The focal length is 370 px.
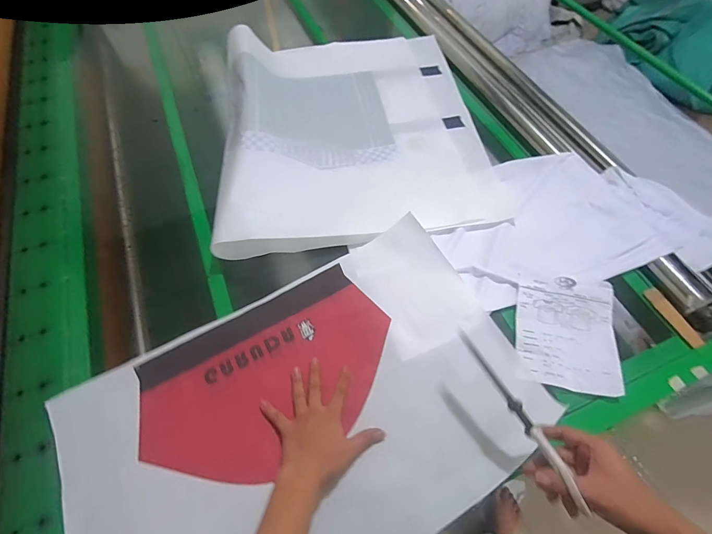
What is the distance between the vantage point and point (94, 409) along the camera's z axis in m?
0.564

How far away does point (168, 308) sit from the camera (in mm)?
885

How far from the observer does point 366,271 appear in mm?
680

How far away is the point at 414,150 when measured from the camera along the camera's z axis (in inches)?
33.16

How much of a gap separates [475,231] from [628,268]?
0.918ft

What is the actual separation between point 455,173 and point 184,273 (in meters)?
0.715

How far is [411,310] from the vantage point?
0.632 metres

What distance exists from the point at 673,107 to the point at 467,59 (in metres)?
1.656

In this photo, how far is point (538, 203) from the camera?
2.395 ft

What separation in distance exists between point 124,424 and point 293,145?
59.1cm

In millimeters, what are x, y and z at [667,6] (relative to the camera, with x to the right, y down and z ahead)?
(1580, -1320, 1856)

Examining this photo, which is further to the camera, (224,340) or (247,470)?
(224,340)

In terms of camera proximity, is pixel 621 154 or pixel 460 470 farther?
pixel 621 154

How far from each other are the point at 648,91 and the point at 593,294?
2104 millimetres

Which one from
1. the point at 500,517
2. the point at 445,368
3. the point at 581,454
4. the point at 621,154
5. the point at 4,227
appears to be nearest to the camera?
the point at 581,454

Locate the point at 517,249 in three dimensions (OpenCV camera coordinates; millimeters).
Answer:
(306, -34, 696)

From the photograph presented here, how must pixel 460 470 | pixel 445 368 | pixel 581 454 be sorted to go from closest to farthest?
pixel 581 454 < pixel 460 470 < pixel 445 368

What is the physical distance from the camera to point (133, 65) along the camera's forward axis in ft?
4.945

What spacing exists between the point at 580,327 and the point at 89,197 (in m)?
1.060

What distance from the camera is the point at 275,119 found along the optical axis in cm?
79.7

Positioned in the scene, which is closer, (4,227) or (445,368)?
(445,368)

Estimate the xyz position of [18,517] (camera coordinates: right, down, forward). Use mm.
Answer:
(-457, 339, 497)

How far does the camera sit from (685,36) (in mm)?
1760
